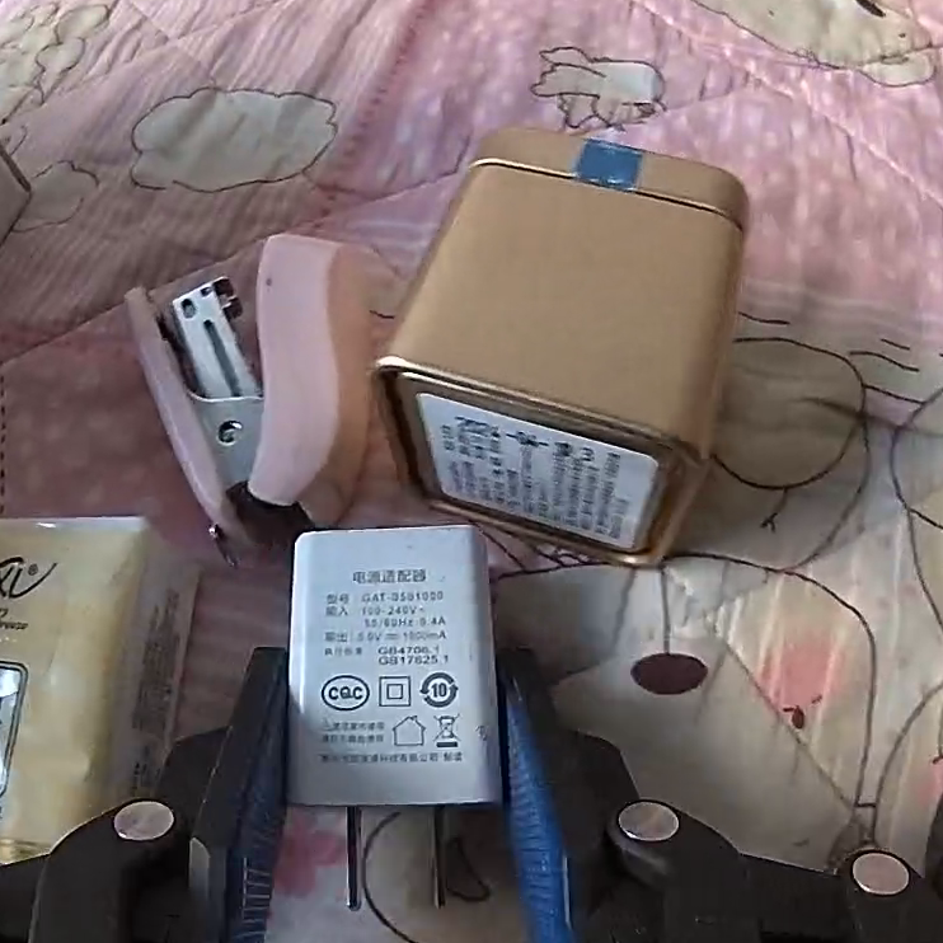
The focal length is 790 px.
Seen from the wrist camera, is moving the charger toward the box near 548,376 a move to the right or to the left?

right

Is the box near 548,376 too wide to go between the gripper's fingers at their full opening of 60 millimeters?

no

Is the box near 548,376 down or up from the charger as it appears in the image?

up

